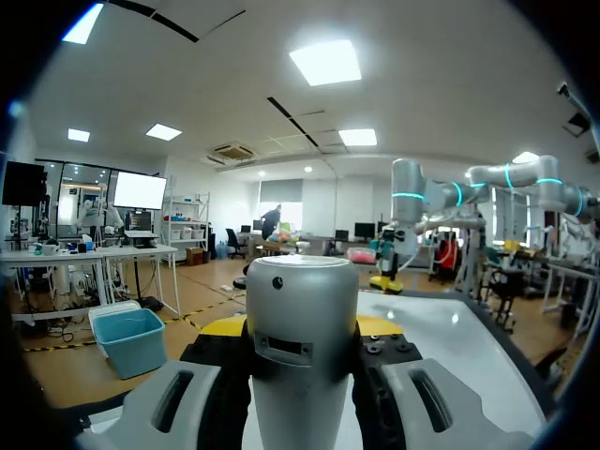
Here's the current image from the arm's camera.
Report the depth value at the probe located at (302, 300). [m]

About 0.07 m

What's the depth to the point at (441, 363) in m?

About 0.26 m

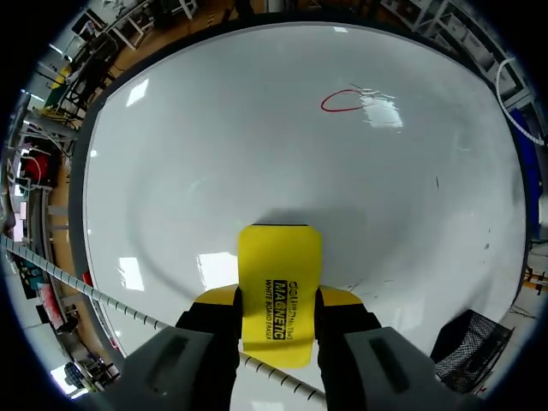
Report the depth value at the point at (165, 288). [m]

About 0.13 m

What's the depth to the yellow eraser located at (278, 258) in m?

About 0.09 m

